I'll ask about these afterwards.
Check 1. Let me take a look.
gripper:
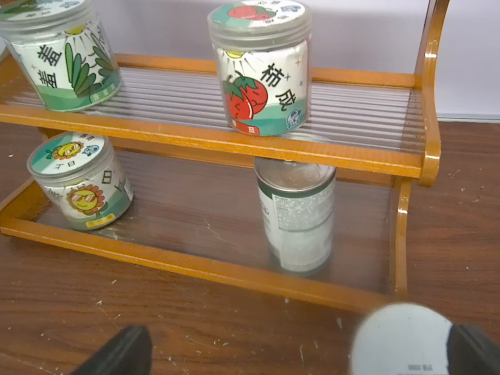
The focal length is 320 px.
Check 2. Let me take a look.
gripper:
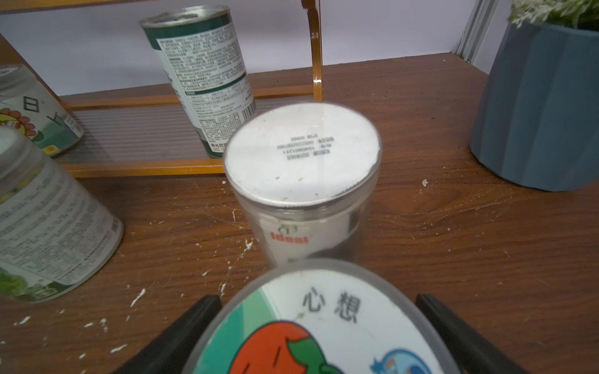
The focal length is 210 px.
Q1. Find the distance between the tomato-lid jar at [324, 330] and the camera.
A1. 2.6 inches

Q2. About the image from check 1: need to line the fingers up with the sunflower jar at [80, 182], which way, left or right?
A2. left

